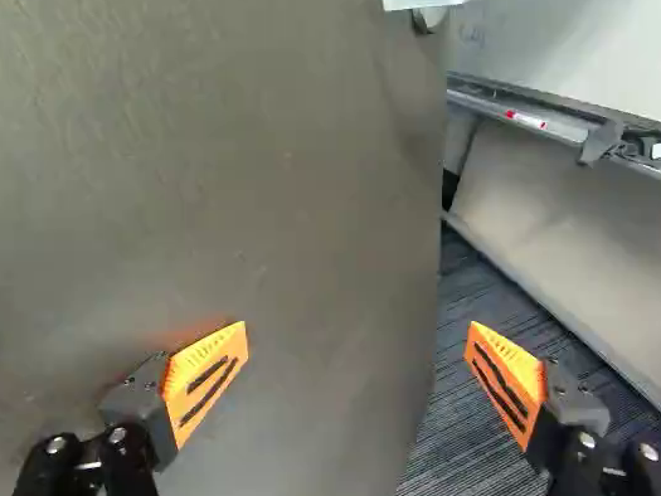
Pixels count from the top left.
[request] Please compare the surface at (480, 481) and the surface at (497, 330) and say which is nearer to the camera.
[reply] surface at (480, 481)
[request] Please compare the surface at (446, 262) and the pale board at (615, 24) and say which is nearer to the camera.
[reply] pale board at (615, 24)
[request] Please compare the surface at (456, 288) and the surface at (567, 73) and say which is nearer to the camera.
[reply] surface at (567, 73)
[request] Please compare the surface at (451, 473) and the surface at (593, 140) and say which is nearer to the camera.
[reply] surface at (593, 140)
